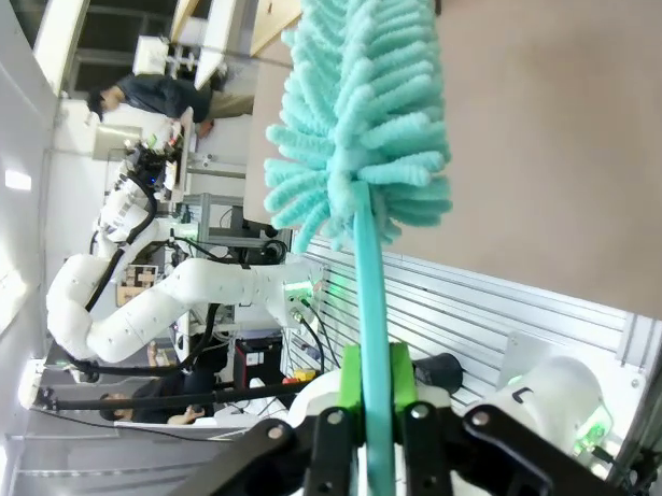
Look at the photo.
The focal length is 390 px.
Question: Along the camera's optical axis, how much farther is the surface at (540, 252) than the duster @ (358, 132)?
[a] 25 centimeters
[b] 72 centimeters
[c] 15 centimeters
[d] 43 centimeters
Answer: [a]

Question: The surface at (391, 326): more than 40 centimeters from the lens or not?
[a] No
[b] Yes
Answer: [b]

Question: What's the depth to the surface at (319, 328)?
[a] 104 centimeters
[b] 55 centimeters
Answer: [a]

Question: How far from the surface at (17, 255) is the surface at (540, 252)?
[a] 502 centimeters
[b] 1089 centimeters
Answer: [a]

